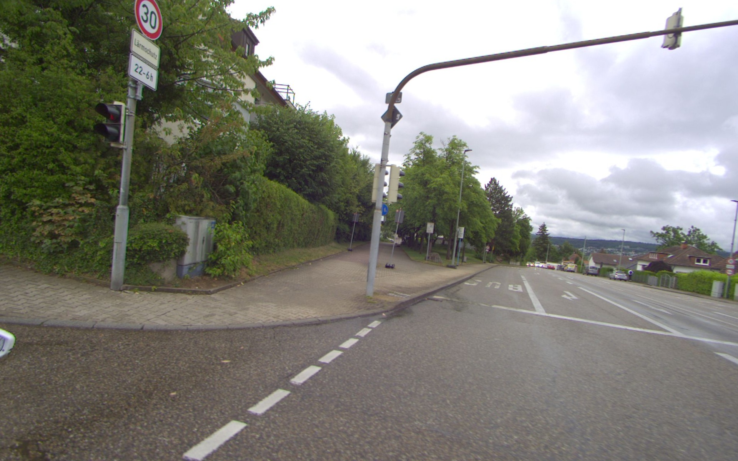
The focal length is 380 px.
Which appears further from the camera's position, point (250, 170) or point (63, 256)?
point (250, 170)

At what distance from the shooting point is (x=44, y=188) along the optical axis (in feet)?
20.8

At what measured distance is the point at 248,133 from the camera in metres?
10.4

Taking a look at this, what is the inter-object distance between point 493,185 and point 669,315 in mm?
59518

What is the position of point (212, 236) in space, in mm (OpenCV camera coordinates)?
(-3123, -79, 7474)

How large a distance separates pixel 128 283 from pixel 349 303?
4.00m

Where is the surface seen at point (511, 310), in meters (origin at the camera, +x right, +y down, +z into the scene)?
(4.03, 1.90, 10.83)

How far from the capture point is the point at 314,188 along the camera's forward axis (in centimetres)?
1923

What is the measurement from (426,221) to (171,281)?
27.2 meters

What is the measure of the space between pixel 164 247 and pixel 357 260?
1629 cm

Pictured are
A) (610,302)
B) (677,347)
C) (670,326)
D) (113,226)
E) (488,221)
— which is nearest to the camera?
(113,226)

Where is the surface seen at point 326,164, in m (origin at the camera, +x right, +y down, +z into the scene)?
(-2.28, -3.78, 19.61)

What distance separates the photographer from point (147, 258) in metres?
6.29

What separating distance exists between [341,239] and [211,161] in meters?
23.2

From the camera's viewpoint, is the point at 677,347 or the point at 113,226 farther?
the point at 677,347

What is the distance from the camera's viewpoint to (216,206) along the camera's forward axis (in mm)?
7768

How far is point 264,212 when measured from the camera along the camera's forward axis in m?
10.8

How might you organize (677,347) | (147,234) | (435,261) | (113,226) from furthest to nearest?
(435,261), (677,347), (113,226), (147,234)

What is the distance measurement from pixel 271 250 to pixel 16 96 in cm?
756

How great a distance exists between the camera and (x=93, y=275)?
610 centimetres

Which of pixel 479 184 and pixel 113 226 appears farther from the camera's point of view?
pixel 479 184

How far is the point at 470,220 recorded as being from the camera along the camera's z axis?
36.7 m

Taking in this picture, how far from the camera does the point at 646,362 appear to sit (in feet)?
20.9
